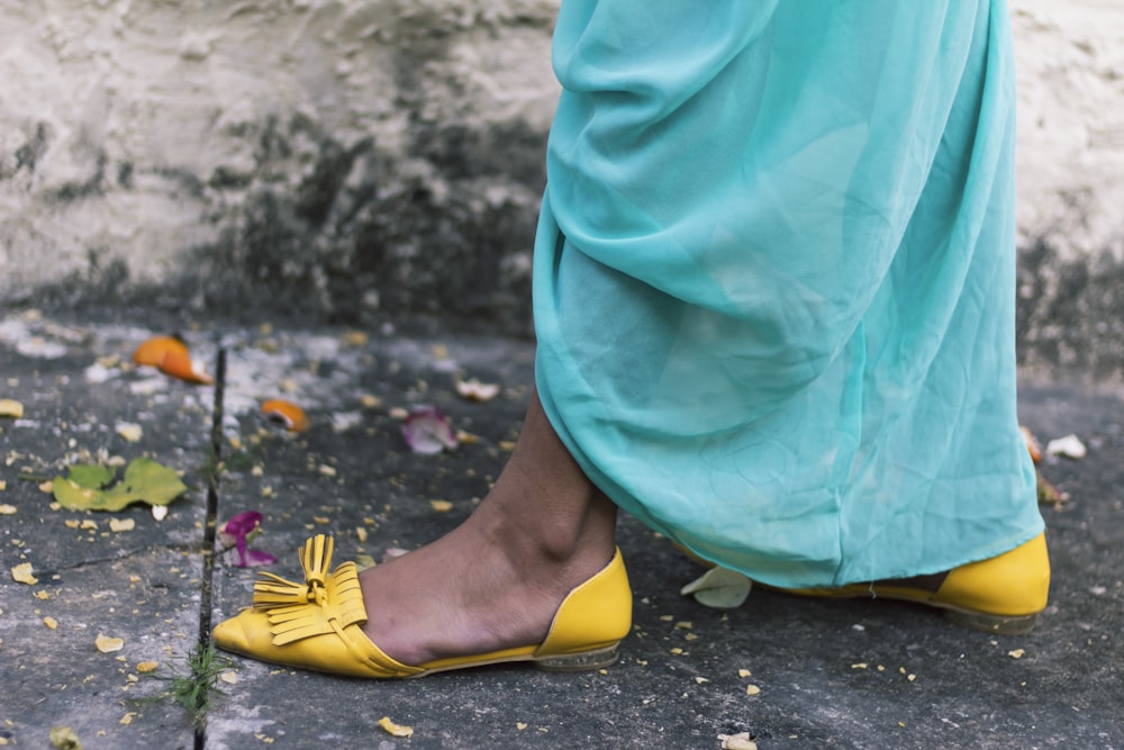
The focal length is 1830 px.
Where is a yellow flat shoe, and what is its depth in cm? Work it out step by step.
Pixel: (349, 649)
Endpoints: (217, 625), (628, 629)
Size in the image = sqrt((628 - 217)^2 + (629 - 625)^2) = 411 px
Real size: about 25.2 cm
Distance = focal length * real size / size in the image = 1830 * 25.2 / 411 = 112.2 cm
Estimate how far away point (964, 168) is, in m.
1.15
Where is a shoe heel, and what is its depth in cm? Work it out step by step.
Pixel: (991, 622)
Endpoints: (944, 616), (1033, 626)
Size in the image = sqrt((1033 - 944)^2 + (626 - 616)^2) = 90 px
Real size: about 6.0 cm
Distance = focal length * real size / size in the image = 1830 * 6.0 / 90 = 122.0 cm
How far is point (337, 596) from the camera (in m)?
1.13
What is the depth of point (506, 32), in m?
1.61
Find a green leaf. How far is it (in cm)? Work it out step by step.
Pixel: (121, 493)
Endpoints: (54, 494), (181, 481)
Size in the image = sqrt((181 - 54)^2 + (494 - 481)^2) = 128 px
Real size: about 9.0 cm
Distance = focal length * real size / size in the image = 1830 * 9.0 / 128 = 128.7 cm
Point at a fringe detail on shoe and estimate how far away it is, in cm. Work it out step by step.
Pixel: (311, 596)
Endpoints: (269, 615), (357, 575)
Size in the image = sqrt((357 - 269)^2 + (615 - 575)^2) = 97 px
Real size: about 6.0 cm
Distance = focal length * real size / size in the image = 1830 * 6.0 / 97 = 113.2 cm
